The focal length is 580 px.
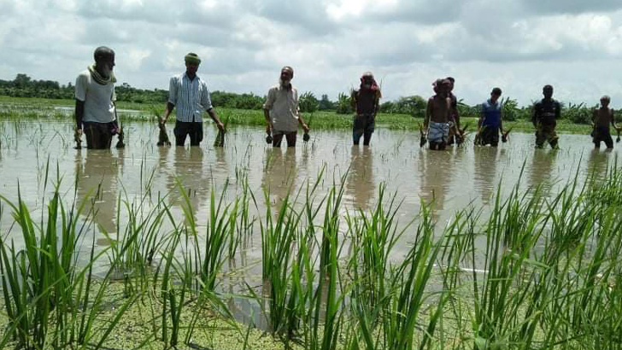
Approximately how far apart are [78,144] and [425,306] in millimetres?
5763

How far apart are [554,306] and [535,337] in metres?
0.27

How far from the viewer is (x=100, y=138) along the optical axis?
6.82 meters

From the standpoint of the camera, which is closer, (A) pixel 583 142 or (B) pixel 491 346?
(B) pixel 491 346

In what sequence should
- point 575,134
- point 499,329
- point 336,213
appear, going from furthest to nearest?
1. point 575,134
2. point 336,213
3. point 499,329

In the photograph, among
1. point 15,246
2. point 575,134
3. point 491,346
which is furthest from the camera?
point 575,134

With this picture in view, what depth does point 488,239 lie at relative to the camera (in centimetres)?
200

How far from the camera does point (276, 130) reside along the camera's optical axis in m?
8.83

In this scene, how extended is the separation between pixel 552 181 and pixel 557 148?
593cm

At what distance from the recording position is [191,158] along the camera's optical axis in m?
7.25

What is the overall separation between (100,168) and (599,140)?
11388 mm

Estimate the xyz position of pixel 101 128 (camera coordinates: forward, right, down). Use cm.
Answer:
(673, -244, -54)

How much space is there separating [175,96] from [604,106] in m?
9.72

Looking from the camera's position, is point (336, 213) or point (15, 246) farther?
point (15, 246)

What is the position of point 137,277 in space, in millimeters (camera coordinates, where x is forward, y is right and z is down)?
(2002, -601, 353)

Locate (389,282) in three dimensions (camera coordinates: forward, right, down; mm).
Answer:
(2117, 286, 395)

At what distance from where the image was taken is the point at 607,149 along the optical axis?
42.5 ft

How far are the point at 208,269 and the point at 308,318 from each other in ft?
1.78

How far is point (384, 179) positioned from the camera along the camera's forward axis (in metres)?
5.91

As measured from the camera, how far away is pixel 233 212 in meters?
2.21

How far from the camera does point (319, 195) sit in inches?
184

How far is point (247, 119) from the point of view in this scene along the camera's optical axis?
63.4 ft
